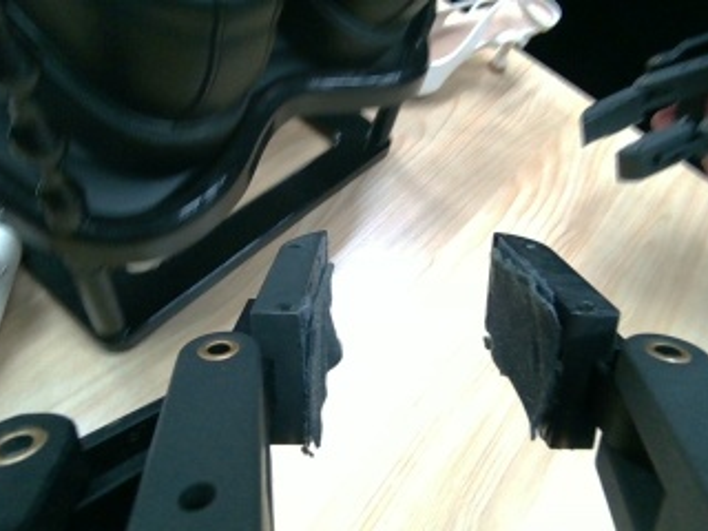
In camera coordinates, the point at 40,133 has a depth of 148mm.
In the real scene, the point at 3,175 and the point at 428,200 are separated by 286mm, point to point.
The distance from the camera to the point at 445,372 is 308mm.
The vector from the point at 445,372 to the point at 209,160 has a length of 194mm.
